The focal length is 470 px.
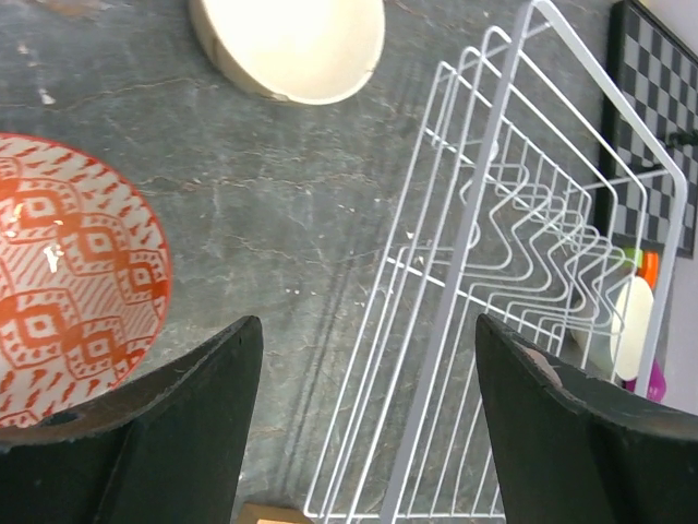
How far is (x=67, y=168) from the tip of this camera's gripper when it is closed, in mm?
150

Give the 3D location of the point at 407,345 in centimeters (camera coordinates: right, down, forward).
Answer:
(5.1, 7.2, 40.7)

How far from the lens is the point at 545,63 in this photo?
1.658 feet

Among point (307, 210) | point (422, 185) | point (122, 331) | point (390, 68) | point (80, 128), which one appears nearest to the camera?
point (122, 331)

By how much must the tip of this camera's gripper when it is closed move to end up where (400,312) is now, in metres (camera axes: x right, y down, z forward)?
(0.039, 0.024, 0.252)

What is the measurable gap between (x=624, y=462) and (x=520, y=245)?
46.4cm

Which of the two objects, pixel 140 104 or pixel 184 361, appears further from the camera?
pixel 140 104

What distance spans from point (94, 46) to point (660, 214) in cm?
70.9

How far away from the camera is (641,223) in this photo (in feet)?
2.036

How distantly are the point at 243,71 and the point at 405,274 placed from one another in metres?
0.216

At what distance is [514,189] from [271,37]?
0.975ft

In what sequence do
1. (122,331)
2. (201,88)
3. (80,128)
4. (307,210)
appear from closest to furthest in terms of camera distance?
(122,331) → (80,128) → (201,88) → (307,210)

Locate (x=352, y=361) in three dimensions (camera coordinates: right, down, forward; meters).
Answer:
(0.004, 0.079, 0.374)

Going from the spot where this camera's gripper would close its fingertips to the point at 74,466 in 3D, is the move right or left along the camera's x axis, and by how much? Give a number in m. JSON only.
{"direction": "left", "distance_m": 0.038}

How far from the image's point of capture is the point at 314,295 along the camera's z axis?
13.81 inches

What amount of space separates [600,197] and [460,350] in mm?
297

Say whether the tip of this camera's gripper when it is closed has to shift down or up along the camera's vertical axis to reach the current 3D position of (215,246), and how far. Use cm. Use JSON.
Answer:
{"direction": "up", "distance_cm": 2.9}

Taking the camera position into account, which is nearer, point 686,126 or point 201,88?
point 201,88

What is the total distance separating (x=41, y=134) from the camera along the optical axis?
0.251 m

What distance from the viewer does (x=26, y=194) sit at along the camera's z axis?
219 mm

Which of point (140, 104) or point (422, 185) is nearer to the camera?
point (140, 104)

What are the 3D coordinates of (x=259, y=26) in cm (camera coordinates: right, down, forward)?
(-5.5, -14.4, 29.1)

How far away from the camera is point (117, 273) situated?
0.241m

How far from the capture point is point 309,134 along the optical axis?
0.342 meters

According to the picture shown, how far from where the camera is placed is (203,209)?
0.301 m

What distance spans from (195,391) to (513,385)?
0.224ft

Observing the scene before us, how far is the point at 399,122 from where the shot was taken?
0.389m
